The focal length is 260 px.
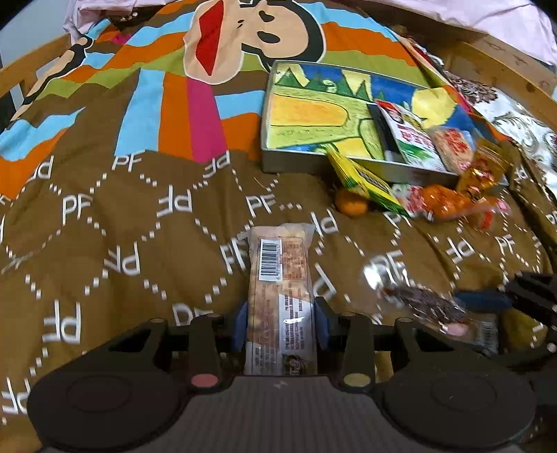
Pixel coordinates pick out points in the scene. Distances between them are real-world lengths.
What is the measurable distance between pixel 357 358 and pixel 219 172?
0.708 ft

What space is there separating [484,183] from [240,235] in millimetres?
294

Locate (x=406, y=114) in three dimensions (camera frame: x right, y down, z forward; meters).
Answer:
(0.195, -0.174, 0.338)

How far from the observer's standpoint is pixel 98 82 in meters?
0.275

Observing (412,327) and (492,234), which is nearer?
(412,327)

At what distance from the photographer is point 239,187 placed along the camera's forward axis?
9.54 inches

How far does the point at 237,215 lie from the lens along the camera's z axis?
0.719ft

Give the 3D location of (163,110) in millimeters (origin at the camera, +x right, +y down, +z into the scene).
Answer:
(-147, -152, 289)

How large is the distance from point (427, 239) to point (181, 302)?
0.747 ft

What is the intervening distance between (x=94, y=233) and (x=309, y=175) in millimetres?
219

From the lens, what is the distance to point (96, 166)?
0.657 feet

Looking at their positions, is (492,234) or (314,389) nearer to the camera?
(314,389)

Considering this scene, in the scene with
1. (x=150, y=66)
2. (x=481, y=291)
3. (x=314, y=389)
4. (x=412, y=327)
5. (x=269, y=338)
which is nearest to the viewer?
(x=314, y=389)

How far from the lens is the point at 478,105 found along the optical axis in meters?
0.413

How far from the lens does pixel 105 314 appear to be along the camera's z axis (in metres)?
0.135

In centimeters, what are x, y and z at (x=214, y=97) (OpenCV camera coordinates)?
(-9.2, -18.6, 33.3)

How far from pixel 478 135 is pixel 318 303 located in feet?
1.381

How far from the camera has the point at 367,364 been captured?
64 millimetres

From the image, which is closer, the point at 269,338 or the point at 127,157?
the point at 269,338

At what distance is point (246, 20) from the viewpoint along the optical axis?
0.397m

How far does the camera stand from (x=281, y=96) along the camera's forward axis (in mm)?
373

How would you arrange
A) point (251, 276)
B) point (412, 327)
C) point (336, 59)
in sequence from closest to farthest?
point (412, 327), point (251, 276), point (336, 59)

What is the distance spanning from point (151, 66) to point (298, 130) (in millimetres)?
253
